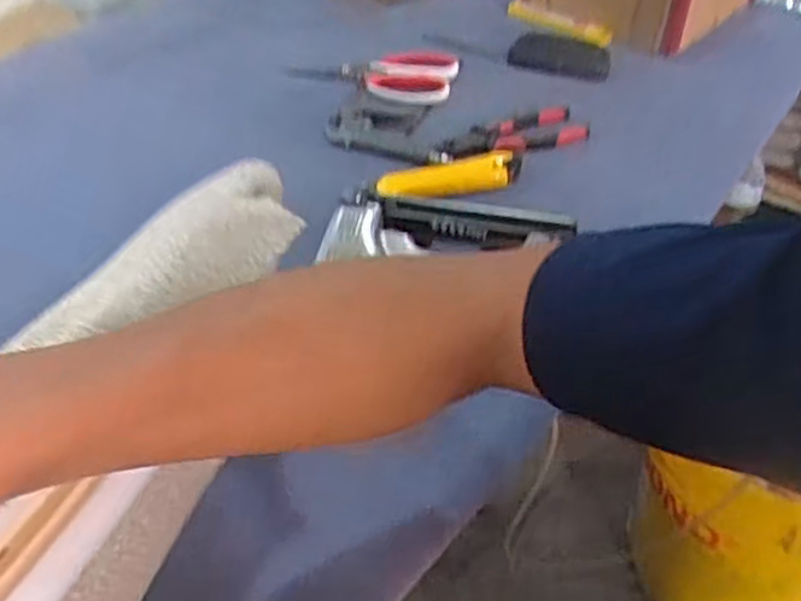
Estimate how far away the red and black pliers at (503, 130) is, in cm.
74.4
